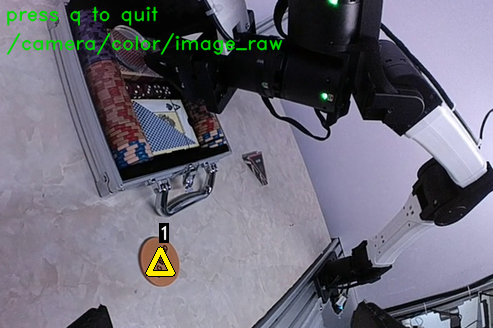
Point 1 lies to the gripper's left.
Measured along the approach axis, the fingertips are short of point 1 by 15 cm.
